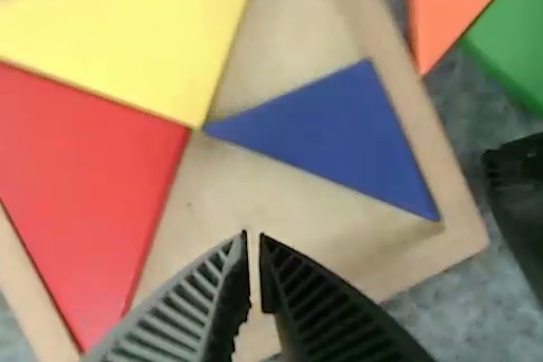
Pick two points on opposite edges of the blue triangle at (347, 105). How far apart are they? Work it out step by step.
Physical size ~ 3.3 cm
Opposite edges: (321, 175), (365, 60)
Size in the image = sqrt((365 - 321)**2 + (175 - 60)**2) = 123 px
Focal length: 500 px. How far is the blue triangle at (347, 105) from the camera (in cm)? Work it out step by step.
Depth = focal length * physical size / size in the image = 500 * 3.3 / 123 = 13.4 cm
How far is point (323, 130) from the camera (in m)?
0.14
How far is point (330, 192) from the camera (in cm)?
14.2
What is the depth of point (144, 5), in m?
0.13
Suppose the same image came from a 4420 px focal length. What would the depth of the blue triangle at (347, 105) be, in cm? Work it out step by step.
Depth = focal length * physical size / size in the image = 4420 * 3.3 / 123 = 118.6 cm
